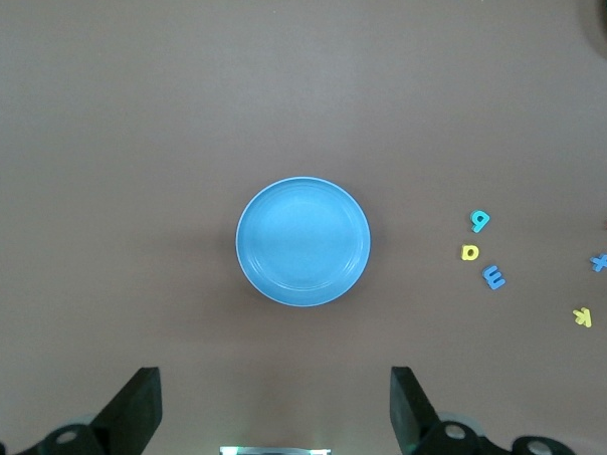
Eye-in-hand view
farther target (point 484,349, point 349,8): point 484,349
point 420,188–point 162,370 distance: 50.9 centimeters
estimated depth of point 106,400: 64.9 centimeters
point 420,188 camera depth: 58.8 centimeters
